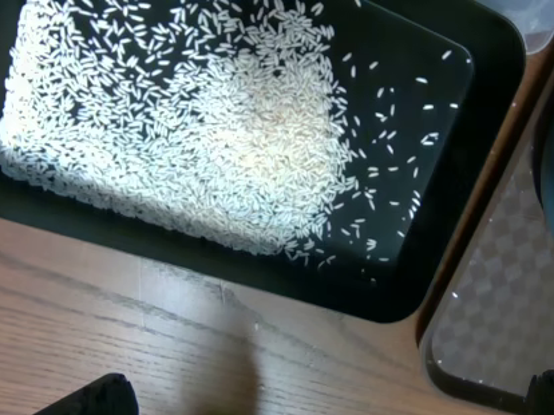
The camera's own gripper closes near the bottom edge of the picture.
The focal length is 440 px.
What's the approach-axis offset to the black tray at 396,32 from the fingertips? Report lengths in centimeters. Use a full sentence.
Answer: Counting only the direction the gripper points, the black tray at 396,32 is ahead of the jaw tips by 21.7 cm.
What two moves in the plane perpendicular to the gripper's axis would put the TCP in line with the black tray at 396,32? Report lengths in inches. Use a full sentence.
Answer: The in-plane displacement from the gripper axis to the black tray at 396,32 amounts to 1.6 in right and 2.8 in up.
